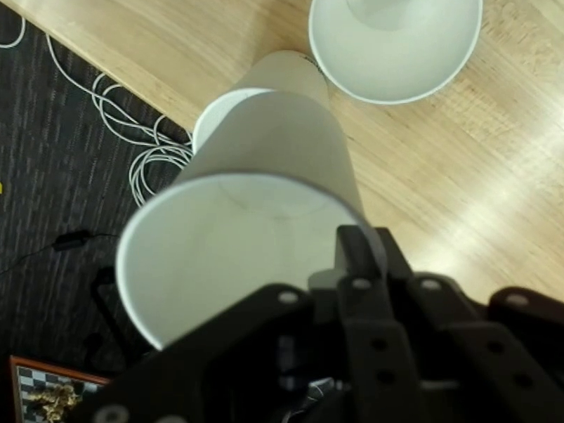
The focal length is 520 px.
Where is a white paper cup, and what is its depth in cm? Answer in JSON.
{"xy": [388, 66], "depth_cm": 28.0}
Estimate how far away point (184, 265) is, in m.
0.183
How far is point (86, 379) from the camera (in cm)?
152.7
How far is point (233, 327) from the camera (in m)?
0.107
